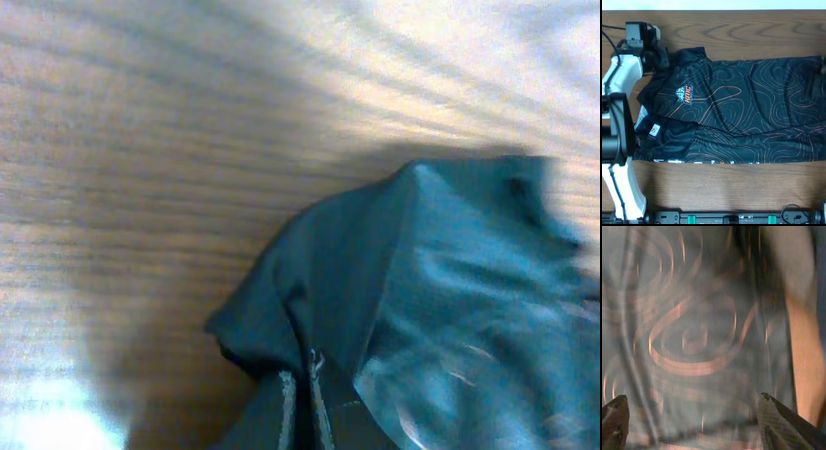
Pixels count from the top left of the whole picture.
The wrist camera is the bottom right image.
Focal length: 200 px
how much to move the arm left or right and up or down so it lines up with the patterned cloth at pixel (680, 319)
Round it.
left 1 centimeter and up 1 centimeter

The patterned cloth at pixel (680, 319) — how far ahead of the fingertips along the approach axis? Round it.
10 centimeters

